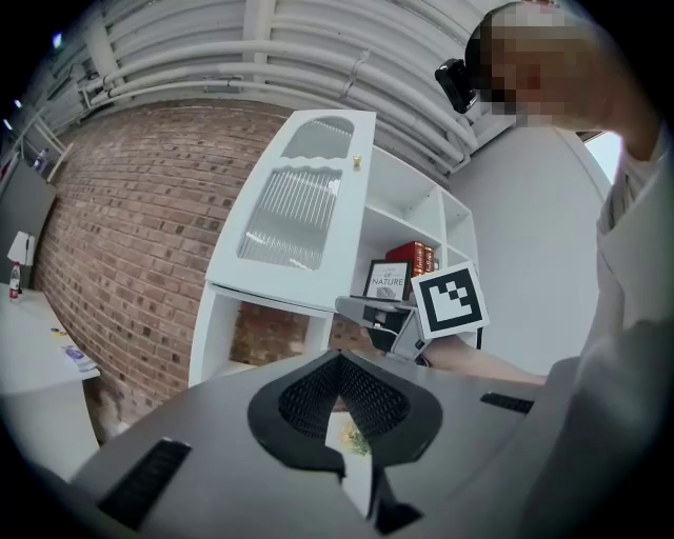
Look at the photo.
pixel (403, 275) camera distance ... 49cm.
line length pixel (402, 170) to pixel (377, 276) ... 49cm.
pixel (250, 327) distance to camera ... 56cm.
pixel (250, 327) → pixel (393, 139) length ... 160cm.
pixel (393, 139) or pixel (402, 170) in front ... Pixel (402, 170).
